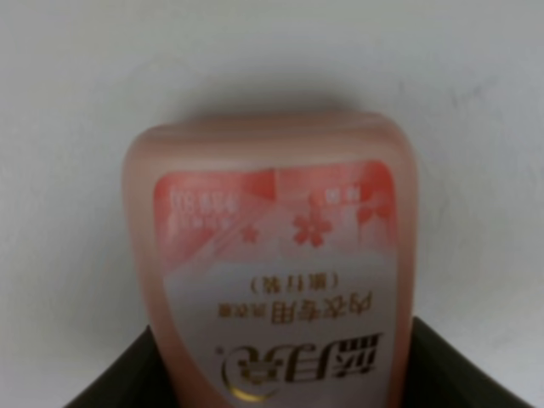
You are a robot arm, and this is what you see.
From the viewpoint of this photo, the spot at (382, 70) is 11.7 cm away.
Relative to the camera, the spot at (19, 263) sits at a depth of 12.5 cm.
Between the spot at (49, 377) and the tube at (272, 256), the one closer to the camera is the tube at (272, 256).
